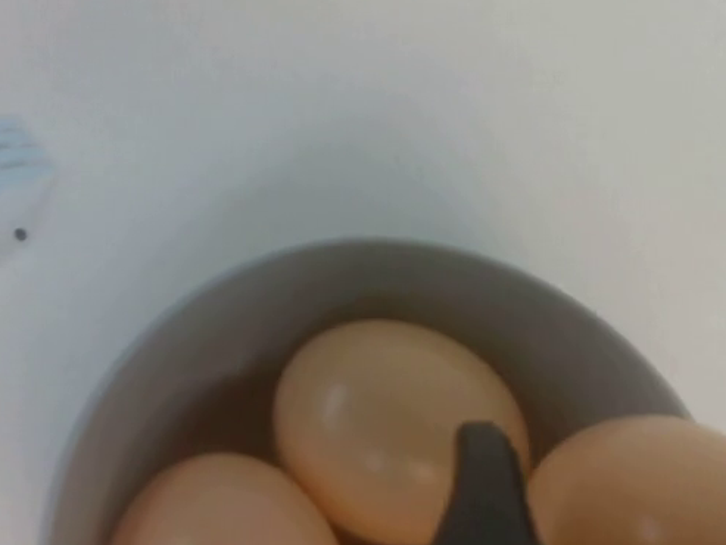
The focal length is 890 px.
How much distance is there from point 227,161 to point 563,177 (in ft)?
0.329

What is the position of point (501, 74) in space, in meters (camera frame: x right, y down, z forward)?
(0.044, -0.063, 0.286)

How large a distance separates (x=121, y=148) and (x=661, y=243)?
15.7 cm

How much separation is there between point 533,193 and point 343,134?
58 mm

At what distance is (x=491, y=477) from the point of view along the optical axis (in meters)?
0.096

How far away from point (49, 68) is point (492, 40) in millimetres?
137

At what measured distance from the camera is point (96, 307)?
0.704ft

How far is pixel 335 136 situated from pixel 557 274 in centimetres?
7.5

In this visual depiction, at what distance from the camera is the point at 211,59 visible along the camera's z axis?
0.860 ft

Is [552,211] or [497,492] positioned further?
[552,211]

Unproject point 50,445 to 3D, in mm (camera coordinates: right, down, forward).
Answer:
(-69, 38, 195)

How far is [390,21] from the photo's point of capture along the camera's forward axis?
11.29 inches

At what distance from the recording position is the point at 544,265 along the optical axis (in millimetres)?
252

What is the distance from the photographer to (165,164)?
0.787ft

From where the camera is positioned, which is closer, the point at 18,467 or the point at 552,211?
the point at 18,467

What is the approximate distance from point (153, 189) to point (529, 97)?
0.122 metres

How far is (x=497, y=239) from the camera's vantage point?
253 mm

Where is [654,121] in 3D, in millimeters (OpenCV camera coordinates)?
(94, -49, 292)

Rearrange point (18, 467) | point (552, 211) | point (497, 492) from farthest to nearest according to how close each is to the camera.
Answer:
point (552, 211) → point (18, 467) → point (497, 492)

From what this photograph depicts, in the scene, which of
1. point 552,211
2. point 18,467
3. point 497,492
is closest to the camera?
point 497,492

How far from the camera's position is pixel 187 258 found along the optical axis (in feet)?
0.744

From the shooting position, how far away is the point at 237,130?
0.251m
